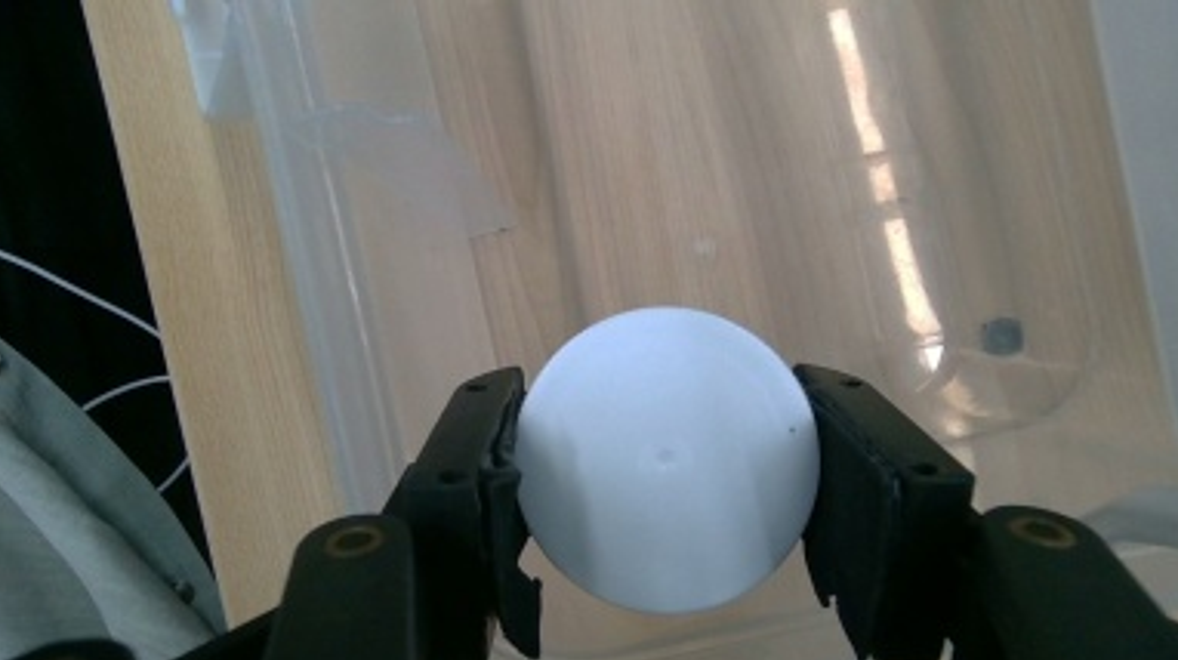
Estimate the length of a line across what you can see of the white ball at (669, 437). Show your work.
Real size ≈ 3.9 cm
Opposite edges: (669, 309), (669, 612)
Apparent size = 612 - 309 = 303 px
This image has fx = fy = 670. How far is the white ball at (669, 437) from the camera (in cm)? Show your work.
Depth = focal length × real size / apparent size = 670 × 3.9 / 303 = 8.6 cm
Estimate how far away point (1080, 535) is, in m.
0.066
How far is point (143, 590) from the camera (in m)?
0.235
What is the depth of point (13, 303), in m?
0.224
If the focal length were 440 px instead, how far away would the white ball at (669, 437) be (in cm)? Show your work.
Depth = focal length × real size / apparent size = 440 × 3.9 / 303 = 5.7 cm
